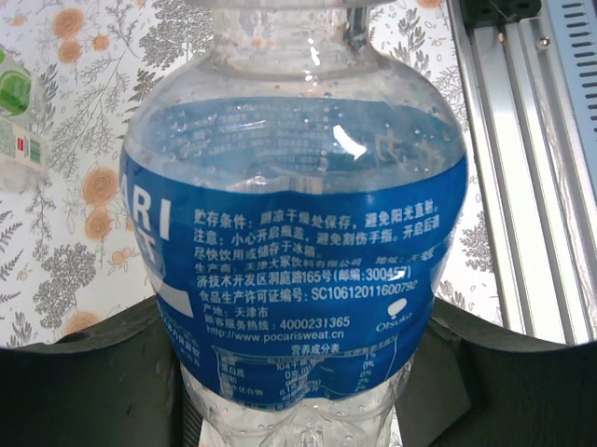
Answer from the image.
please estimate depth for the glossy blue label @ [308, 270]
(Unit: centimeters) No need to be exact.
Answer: 5 centimeters.
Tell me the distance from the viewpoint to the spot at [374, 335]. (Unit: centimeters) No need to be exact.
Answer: 6 centimeters.
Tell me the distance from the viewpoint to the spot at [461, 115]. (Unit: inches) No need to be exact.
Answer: 14 inches.
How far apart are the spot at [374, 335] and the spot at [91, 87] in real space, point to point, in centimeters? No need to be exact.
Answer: 45 centimeters.
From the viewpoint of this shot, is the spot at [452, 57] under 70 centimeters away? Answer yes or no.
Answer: Yes.
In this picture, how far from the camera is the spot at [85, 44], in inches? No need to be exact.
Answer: 16 inches.
